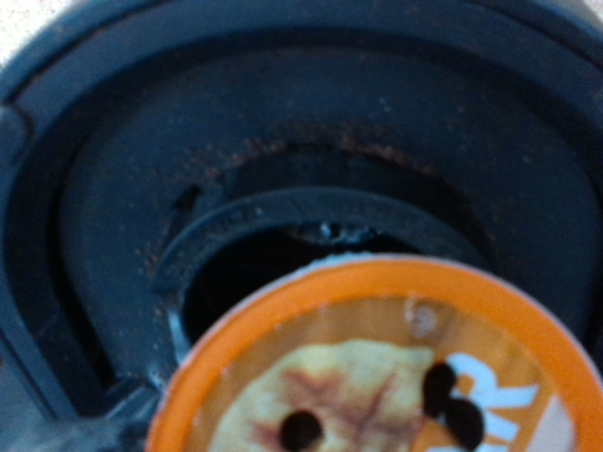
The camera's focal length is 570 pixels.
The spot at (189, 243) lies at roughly nine centimetres from the camera.
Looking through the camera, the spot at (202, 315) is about eleven centimetres away.
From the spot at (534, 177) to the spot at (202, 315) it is six centimetres.
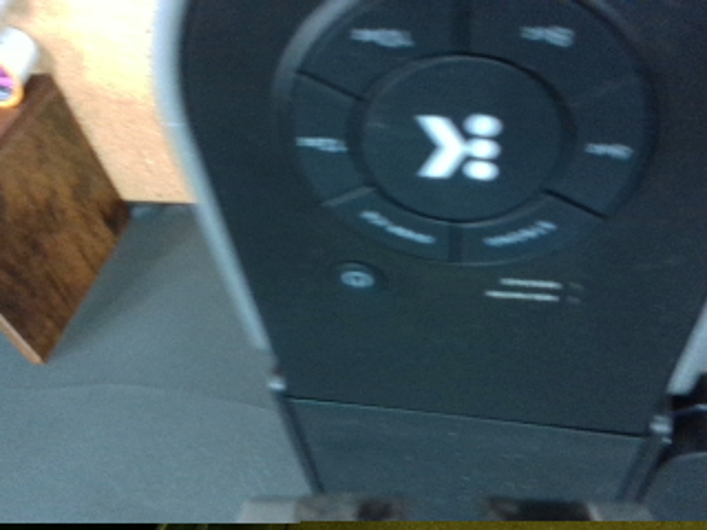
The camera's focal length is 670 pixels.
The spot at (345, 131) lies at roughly thirteen centimetres from the camera.
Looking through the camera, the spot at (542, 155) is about twelve centimetres away.
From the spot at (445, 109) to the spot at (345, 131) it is two centimetres.
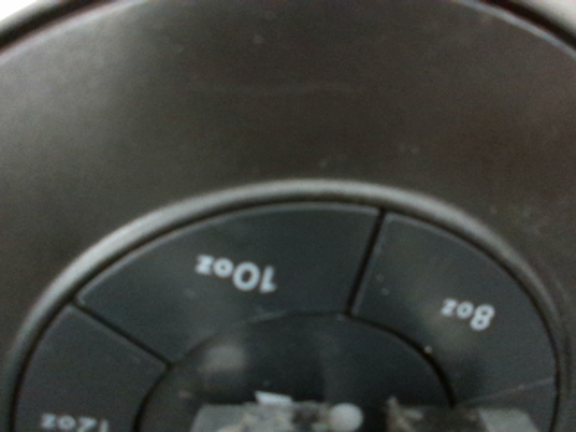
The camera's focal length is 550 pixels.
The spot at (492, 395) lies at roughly seven centimetres from the camera.
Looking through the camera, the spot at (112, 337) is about six centimetres away.
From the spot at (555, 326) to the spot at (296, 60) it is four centimetres.
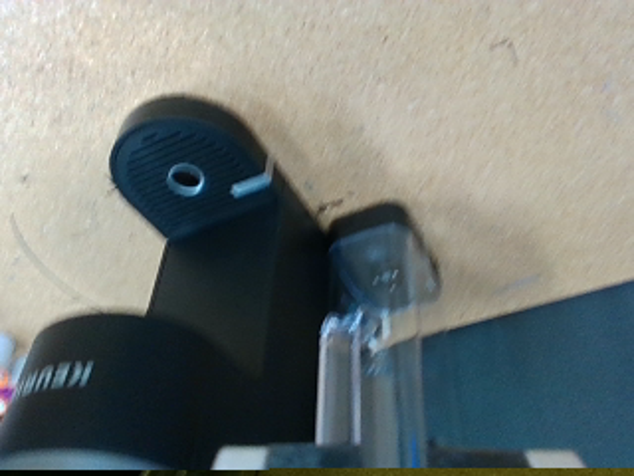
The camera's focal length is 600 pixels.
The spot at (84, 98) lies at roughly forty-seven centimetres from the camera.
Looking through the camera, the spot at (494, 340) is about sixty-five centimetres away.
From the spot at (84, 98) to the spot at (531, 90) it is thirty-four centimetres.
